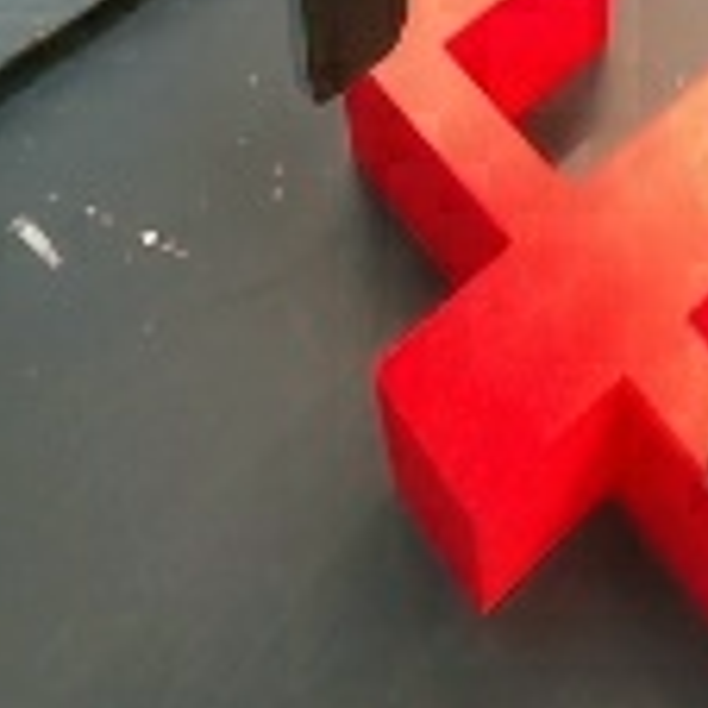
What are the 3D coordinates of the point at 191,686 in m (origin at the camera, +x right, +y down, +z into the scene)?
(-0.030, 0.047, 0.187)

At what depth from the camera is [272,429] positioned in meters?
0.21

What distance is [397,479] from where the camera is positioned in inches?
7.68

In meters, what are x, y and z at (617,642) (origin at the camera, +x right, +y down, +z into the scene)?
(0.049, 0.040, 0.178)

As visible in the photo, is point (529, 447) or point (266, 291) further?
point (266, 291)

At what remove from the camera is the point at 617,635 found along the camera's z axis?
17.9 cm

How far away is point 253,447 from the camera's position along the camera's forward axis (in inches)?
8.23

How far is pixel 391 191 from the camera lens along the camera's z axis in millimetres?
229

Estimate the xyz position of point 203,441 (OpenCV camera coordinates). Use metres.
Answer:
(-0.031, 0.014, 0.212)

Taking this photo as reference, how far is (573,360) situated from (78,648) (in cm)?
10.3

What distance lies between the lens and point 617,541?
0.614ft

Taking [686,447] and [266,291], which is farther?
[266,291]

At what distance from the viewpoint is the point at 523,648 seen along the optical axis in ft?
0.59

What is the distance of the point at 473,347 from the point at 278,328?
60 mm

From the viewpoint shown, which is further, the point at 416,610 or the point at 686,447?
the point at 416,610

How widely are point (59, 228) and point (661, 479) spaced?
0.492 ft

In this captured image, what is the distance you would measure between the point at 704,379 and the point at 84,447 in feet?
0.42

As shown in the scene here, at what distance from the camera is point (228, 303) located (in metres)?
0.23

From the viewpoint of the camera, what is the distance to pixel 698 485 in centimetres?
16.1

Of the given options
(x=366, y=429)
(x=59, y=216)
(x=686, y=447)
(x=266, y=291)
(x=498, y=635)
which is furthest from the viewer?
(x=59, y=216)

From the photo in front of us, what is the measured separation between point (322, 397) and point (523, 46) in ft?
0.26

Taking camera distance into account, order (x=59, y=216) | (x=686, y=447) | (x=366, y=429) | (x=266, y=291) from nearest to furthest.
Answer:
1. (x=686, y=447)
2. (x=366, y=429)
3. (x=266, y=291)
4. (x=59, y=216)
